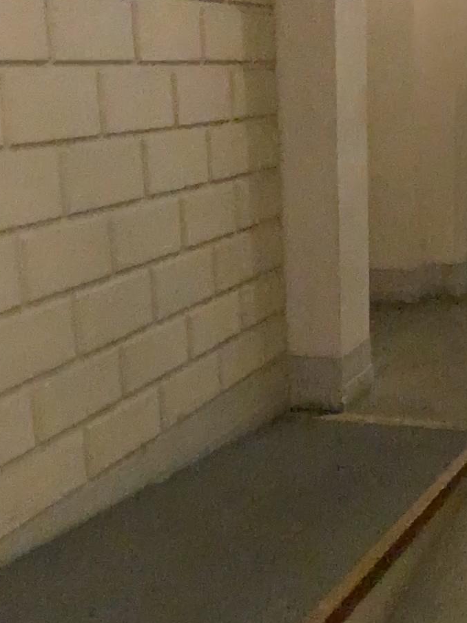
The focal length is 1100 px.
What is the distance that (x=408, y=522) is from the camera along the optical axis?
4.25m

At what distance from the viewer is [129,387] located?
4760 mm

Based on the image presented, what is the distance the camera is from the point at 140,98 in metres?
4.75

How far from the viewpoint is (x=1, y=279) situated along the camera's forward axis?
3891 millimetres

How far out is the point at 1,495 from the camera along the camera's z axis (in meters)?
3.94

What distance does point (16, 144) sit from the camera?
395cm

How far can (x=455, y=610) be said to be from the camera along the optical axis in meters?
4.00

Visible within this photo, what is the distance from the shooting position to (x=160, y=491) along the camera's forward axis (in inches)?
190

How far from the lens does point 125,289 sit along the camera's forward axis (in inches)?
185
